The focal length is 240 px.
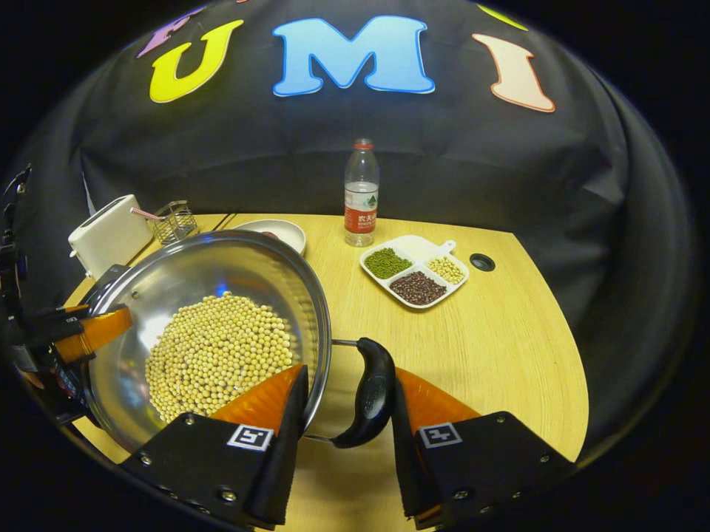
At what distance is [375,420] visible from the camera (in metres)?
0.093

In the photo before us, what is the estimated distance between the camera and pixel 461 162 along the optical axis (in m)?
0.428

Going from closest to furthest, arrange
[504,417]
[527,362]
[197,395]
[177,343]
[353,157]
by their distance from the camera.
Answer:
1. [504,417]
2. [197,395]
3. [177,343]
4. [527,362]
5. [353,157]

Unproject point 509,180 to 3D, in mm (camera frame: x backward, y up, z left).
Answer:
(-424, 221, -354)

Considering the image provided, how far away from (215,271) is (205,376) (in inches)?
5.14

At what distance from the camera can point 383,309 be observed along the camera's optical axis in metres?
0.332

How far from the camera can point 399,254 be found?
0.421 metres

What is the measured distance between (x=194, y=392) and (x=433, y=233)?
518 millimetres

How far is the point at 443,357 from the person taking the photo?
10.33 inches

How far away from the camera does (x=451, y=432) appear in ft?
0.199

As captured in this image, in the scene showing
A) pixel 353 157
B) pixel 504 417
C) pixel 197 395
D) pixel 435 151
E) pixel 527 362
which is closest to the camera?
pixel 504 417

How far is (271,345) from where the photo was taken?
0.192m

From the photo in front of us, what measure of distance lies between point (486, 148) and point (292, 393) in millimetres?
558

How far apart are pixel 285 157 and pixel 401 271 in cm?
38.3

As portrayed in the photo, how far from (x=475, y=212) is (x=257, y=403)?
569 mm

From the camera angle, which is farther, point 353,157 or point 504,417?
point 353,157

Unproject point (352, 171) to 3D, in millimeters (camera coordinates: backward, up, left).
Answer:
(-373, 183, 3)

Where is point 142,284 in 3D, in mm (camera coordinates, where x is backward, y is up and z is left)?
(-195, -24, 250)

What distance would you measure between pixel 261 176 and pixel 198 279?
385 mm

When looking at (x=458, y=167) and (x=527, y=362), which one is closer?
(x=527, y=362)

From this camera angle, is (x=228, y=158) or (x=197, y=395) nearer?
(x=197, y=395)

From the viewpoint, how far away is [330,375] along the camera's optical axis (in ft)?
0.816

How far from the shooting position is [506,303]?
33.0 cm
